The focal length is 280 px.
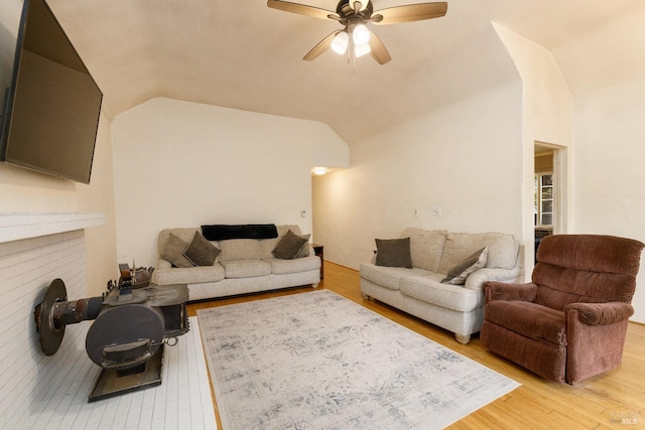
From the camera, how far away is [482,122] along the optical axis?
133 inches

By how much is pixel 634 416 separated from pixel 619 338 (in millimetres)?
598

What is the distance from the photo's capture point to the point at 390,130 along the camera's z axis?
15.8 feet

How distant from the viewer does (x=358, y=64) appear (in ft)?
11.4

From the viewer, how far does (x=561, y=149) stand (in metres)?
3.47

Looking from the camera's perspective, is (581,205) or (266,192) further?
(266,192)

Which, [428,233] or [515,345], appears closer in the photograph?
[515,345]

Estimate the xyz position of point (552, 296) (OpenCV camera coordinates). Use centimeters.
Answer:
(201, 71, 247)

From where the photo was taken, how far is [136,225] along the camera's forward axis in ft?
14.0

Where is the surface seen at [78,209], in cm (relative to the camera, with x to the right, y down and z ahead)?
(-189, -4, 220)

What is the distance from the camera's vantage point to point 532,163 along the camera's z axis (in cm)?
311

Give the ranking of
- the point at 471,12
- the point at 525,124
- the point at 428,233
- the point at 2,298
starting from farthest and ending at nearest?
the point at 428,233 → the point at 525,124 → the point at 471,12 → the point at 2,298

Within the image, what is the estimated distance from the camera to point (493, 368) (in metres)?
2.24

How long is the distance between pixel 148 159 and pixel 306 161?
2647 millimetres

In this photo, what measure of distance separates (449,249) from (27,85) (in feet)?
12.4

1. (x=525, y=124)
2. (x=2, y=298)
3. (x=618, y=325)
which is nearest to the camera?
(x=2, y=298)

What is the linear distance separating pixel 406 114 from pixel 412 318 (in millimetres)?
2941

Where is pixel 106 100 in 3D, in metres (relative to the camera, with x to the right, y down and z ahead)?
(-2.54, -1.35, 3.34)

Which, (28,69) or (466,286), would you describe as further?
(466,286)

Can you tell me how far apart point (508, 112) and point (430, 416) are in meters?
3.06

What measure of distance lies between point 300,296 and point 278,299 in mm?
317

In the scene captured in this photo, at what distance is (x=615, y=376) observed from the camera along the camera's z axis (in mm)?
2104

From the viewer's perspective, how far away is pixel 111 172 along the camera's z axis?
13.2ft
